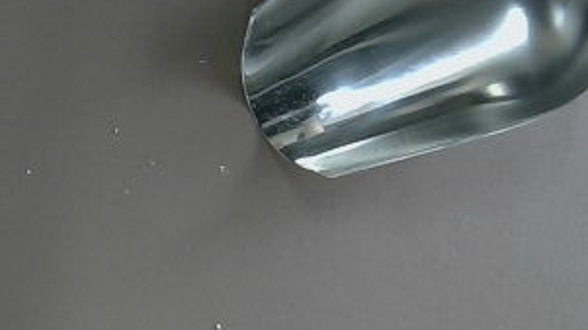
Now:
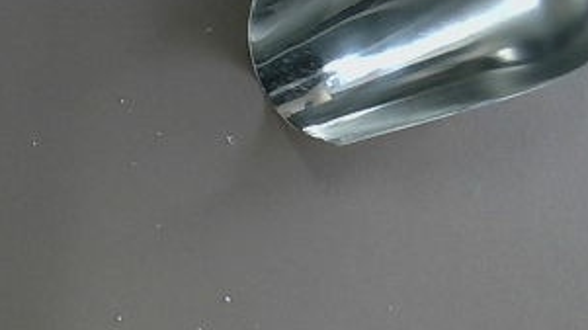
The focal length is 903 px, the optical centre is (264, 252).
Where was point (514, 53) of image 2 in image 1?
[503, 88]
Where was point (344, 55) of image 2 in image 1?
[336, 88]
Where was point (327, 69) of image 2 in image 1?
[319, 101]
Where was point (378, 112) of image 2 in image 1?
[368, 145]
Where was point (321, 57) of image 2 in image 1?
[313, 89]
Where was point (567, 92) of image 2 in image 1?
[554, 126]
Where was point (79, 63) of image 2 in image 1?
[74, 92]
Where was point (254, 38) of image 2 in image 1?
[248, 71]
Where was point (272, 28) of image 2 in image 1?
[265, 61]
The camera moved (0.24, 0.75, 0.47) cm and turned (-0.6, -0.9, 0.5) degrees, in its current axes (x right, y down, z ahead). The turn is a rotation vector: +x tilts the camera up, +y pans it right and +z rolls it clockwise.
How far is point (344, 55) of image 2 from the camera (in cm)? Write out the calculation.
Same point in image 1: (336, 88)
Lens distortion: small
Corrected for the turn = (336, 88) rotated by (0.6, 0.9, -0.5) degrees = (349, 77)
Shift in y = 77 - 55 = 22 px
Pixels from centre = 77 - 252 = -175 px
Depth = (focal length · move down - pixels from centre · move ahead) / shift = (903 · 0.75 - (-175) · 0.47) / 22 = (677.25 - (-82.25)) / 22 = 759.5 / 22 = 34.5 cm
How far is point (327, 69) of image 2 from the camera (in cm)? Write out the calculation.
Same point in image 1: (319, 101)
Lens distortion: small
Corrected for the turn = (319, 101) rotated by (0.6, 0.9, -0.5) degrees = (332, 91)
Shift in y = 91 - 69 = 22 px
Pixels from centre = 91 - 252 = -161 px
Depth = (focal length · move down - pixels from centre · move ahead) / shift = (903 · 0.75 - (-161) · 0.47) / 22 = (677.25 - (-75.67)) / 22 = 752.92 / 22 = 34.2 cm
